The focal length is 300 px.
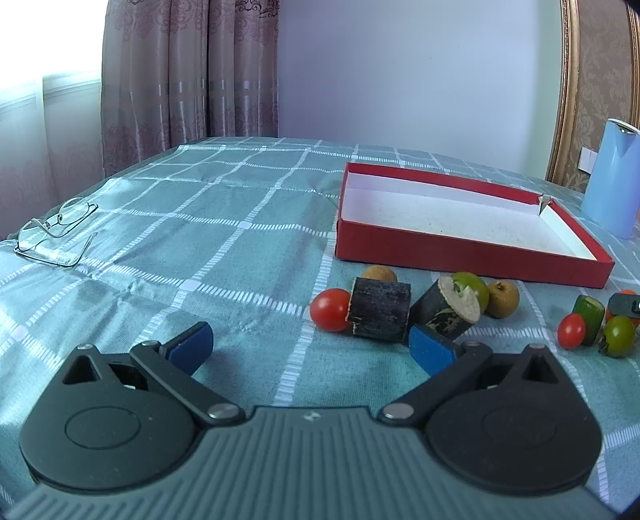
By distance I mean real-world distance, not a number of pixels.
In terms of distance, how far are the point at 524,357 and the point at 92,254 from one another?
31.6 centimetres

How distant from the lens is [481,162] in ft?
3.388

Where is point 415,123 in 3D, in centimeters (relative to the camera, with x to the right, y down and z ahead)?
(42.0, -53.7, 108.5)

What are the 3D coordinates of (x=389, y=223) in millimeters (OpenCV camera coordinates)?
(80, -32, 301)

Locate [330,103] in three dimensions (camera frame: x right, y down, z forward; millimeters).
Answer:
(81, -665, 1192)

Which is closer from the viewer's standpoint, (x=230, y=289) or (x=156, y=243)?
(x=230, y=289)

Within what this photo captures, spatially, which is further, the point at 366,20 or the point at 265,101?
the point at 265,101

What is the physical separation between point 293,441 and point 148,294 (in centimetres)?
17.6

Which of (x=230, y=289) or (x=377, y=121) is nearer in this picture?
(x=230, y=289)

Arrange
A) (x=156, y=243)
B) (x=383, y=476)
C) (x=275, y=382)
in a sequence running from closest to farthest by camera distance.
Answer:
(x=383, y=476)
(x=275, y=382)
(x=156, y=243)

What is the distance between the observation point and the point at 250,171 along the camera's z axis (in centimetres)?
44.2

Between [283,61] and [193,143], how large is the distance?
0.818 metres

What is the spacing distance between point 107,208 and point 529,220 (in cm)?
58.0

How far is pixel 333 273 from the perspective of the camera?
8.88 inches

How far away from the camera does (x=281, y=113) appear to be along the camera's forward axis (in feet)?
4.291

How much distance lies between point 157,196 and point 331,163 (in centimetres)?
29.0

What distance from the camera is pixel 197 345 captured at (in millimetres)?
119

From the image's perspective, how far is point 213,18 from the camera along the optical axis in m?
0.771

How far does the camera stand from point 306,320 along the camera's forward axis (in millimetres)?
181

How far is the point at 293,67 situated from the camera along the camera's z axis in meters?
1.169

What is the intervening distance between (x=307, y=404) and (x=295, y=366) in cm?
2.5

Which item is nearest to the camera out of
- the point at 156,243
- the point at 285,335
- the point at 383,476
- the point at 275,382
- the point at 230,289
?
the point at 383,476

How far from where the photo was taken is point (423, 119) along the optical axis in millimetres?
1062
